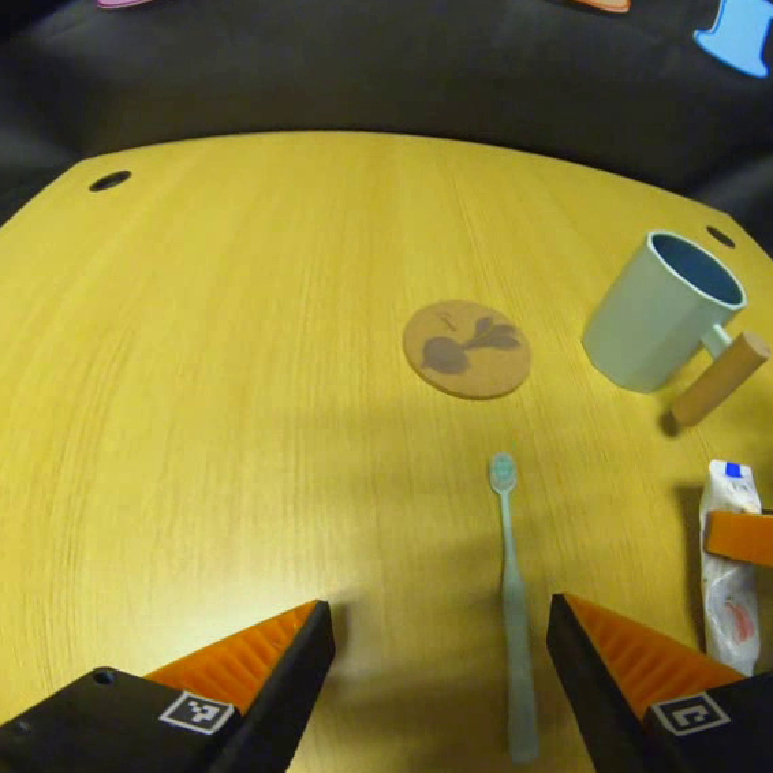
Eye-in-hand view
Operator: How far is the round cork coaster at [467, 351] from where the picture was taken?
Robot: 27.1 cm
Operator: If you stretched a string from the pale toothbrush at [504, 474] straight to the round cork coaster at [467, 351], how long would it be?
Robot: 9.6 cm
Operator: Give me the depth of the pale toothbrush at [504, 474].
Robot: 22.5 cm
